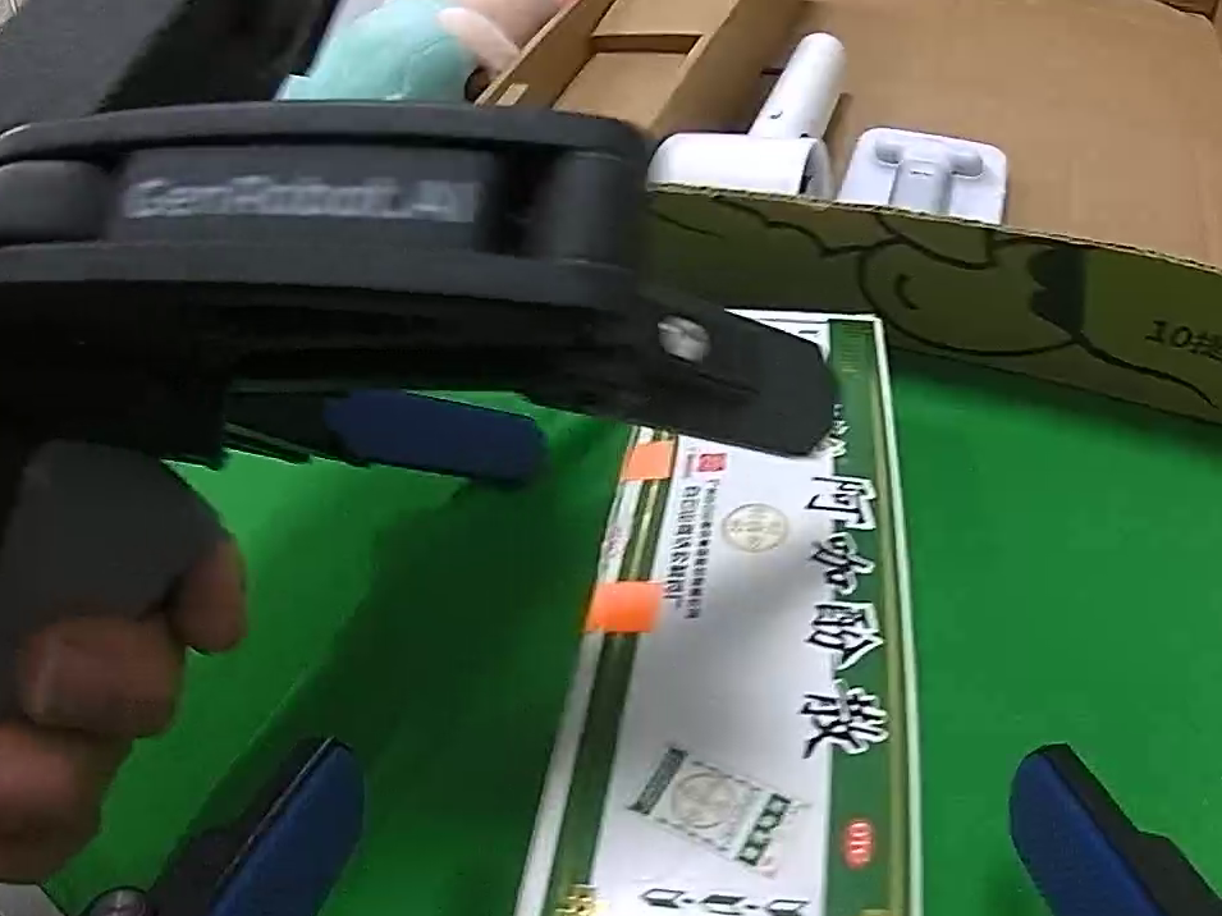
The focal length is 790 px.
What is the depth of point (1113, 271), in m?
0.186
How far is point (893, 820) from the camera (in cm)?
11.2
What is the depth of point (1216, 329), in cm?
18.5
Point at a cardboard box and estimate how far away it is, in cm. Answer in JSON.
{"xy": [724, 848], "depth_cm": 11.2}
